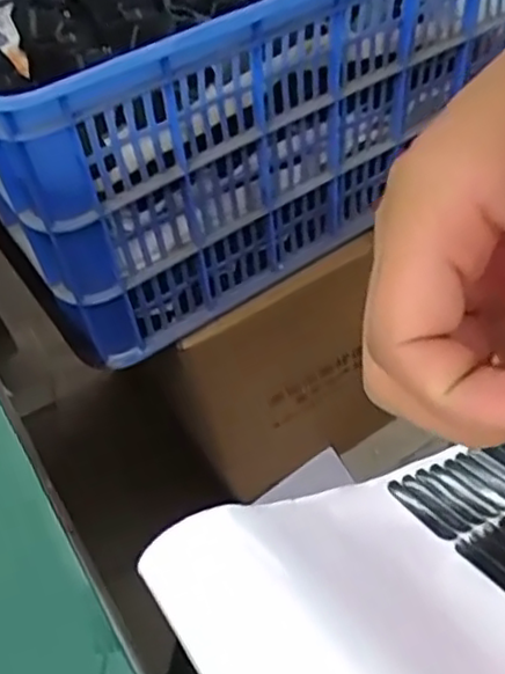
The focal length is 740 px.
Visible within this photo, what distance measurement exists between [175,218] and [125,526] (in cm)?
65.9

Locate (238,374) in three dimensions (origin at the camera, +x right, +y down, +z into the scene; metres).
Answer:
(-0.018, 0.050, 1.000)

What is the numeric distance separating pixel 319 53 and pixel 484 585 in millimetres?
485

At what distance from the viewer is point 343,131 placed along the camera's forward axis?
701mm

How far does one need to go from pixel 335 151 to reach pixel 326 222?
87mm

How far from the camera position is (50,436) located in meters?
1.16

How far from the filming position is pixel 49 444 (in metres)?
1.16

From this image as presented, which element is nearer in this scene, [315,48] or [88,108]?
[88,108]

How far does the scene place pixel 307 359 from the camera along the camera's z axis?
38.88 inches

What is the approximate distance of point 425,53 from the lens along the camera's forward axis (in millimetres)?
690

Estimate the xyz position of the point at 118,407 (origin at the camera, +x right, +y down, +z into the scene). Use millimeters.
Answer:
(-215, 113, 1216)

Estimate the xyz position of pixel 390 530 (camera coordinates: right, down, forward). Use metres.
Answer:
(0.057, 0.079, 0.303)

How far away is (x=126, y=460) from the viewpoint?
120.2 cm

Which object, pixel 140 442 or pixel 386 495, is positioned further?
pixel 140 442

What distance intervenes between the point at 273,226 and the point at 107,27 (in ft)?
0.78

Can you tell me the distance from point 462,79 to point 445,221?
64.9 cm

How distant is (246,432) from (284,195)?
0.40m

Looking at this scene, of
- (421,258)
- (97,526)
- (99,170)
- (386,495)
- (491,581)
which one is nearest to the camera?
(421,258)

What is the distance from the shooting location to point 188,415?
123.9 cm

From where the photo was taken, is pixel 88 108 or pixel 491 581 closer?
pixel 491 581

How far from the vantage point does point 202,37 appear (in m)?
0.52

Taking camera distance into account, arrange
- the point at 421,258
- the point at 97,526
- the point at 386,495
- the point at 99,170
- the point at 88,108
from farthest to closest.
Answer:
1. the point at 97,526
2. the point at 99,170
3. the point at 88,108
4. the point at 386,495
5. the point at 421,258

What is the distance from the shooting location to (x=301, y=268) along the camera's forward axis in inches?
30.42
